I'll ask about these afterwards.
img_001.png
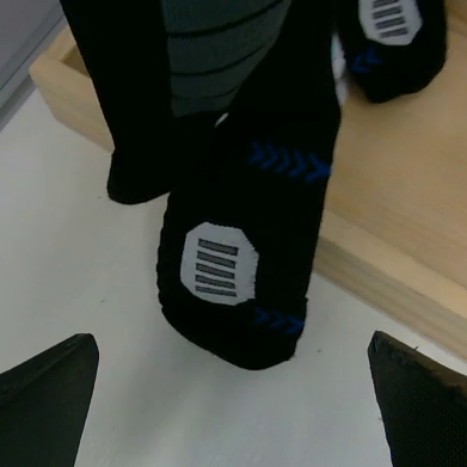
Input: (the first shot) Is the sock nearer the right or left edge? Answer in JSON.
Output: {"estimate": "right"}
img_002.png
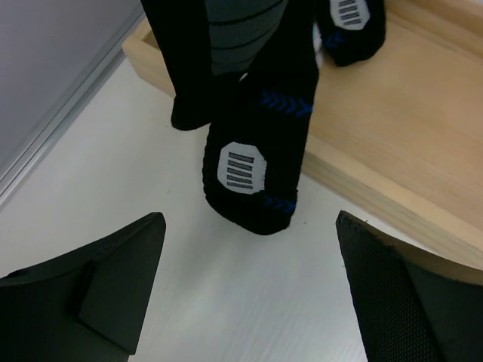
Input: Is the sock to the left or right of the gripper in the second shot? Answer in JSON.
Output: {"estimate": "right"}
